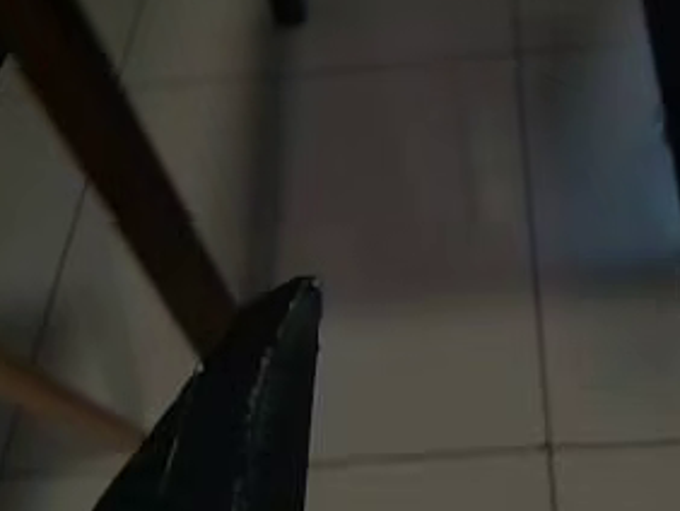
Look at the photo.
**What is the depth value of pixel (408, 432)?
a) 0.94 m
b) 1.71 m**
a

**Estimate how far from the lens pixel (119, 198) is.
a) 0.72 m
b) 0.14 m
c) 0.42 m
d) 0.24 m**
a

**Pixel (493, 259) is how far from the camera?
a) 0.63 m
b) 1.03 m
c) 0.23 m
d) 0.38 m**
b

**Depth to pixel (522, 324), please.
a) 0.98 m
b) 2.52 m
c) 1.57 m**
a

